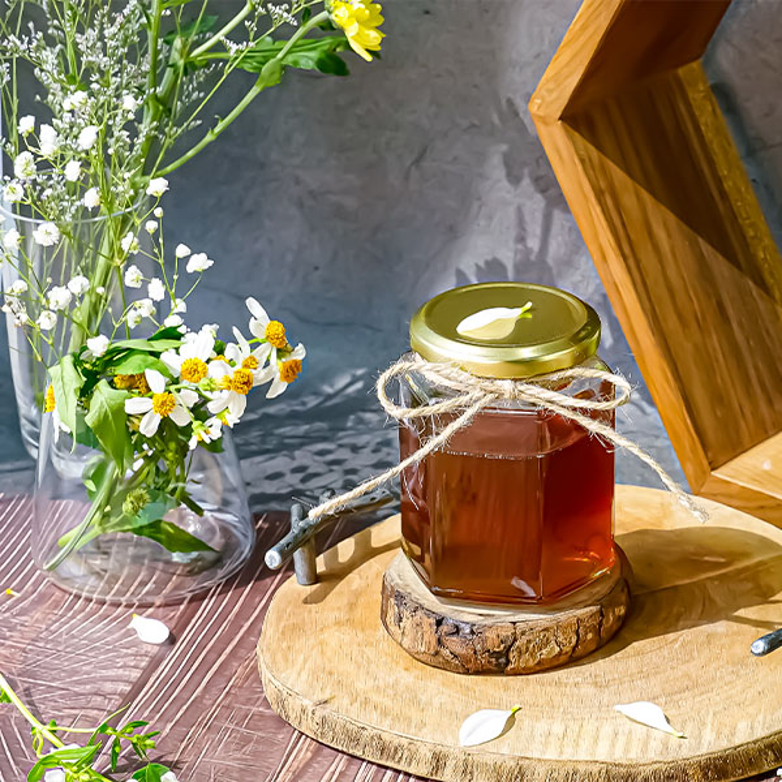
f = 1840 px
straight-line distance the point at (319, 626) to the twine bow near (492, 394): 11.8 cm
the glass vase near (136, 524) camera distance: 67.6 cm
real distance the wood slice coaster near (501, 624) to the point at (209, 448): 14.0 cm
